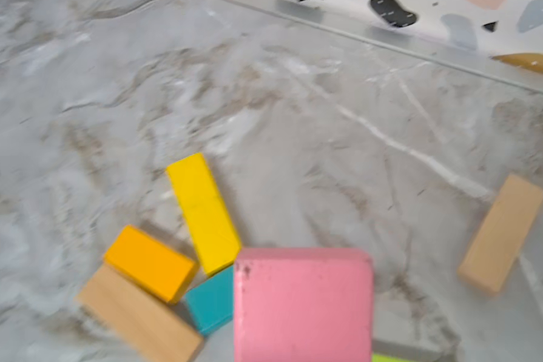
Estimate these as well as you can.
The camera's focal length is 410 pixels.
Q1. Roughly how long would you say the plain wood block at (x=118, y=304) is? In meters, please. Roughly is fine. Use a full sentence.
A1. At full length, the plain wood block at (x=118, y=304) measures close to 0.09 m.

Q2. Estimate how far from the lens the pink block at (x=300, y=291) is. In meters, please. Roughly is fine. Use a full sentence.
A2. The camera is separated from the pink block at (x=300, y=291) by 0.08 m.

